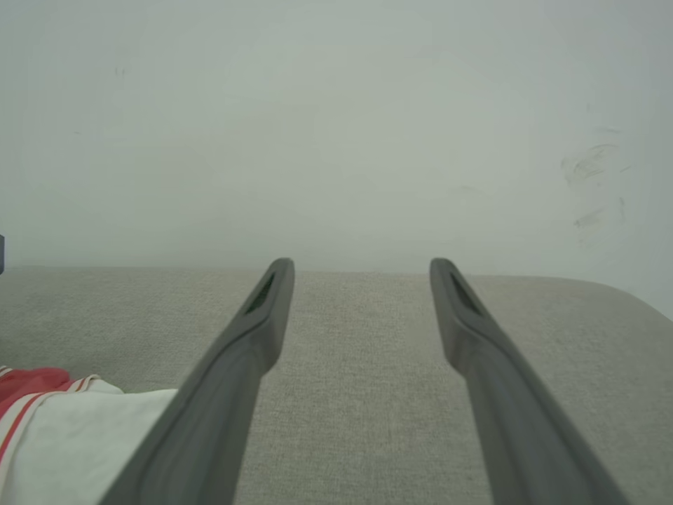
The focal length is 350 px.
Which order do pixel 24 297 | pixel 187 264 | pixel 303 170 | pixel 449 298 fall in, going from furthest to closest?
pixel 187 264
pixel 303 170
pixel 24 297
pixel 449 298

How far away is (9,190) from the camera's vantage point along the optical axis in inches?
25.18

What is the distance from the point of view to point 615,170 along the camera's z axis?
51.3cm

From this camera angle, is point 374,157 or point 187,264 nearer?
point 374,157

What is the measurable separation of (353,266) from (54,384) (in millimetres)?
453

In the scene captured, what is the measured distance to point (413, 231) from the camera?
593 mm

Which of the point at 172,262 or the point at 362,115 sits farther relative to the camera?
the point at 172,262

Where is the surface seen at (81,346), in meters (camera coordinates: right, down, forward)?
(-0.230, 0.085, 0.313)

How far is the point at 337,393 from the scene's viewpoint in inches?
10.07

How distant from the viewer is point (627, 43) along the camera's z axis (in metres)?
0.44

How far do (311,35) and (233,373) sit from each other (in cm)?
53.5

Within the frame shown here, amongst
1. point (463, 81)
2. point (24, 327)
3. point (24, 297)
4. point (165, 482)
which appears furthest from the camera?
point (463, 81)

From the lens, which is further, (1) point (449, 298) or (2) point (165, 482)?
(1) point (449, 298)

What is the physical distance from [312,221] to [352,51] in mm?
274

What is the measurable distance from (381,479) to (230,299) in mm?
249

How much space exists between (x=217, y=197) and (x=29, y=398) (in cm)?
44.0

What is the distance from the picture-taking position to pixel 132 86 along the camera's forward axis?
542mm

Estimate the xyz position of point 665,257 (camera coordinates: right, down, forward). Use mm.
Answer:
(598, 9, 563)

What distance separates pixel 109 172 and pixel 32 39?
22.6 centimetres

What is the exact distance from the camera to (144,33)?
1.670ft

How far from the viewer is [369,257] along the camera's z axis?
0.62 m

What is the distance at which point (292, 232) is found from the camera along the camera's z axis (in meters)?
0.62

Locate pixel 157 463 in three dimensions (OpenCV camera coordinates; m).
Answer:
(-0.029, 0.035, 0.057)
